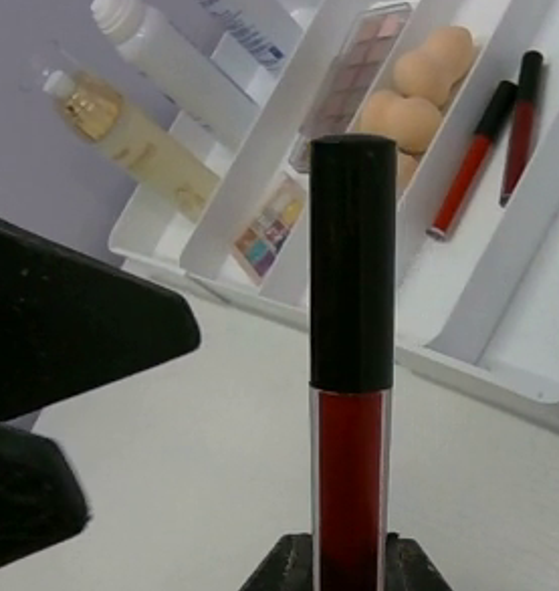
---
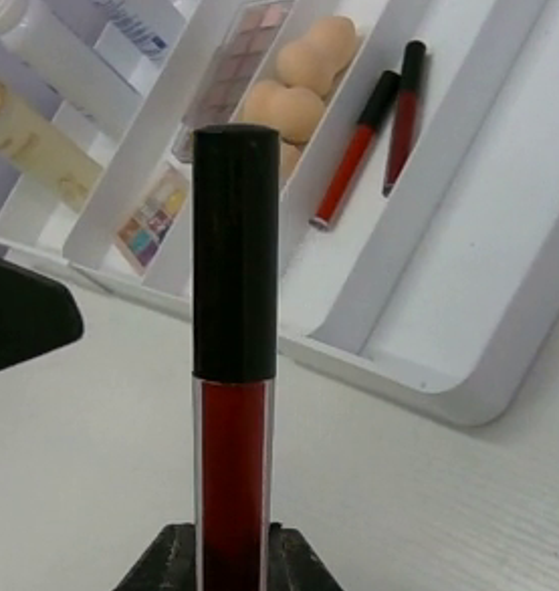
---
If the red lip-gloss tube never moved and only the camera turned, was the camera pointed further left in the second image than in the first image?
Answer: no
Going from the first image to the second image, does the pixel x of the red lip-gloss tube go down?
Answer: yes
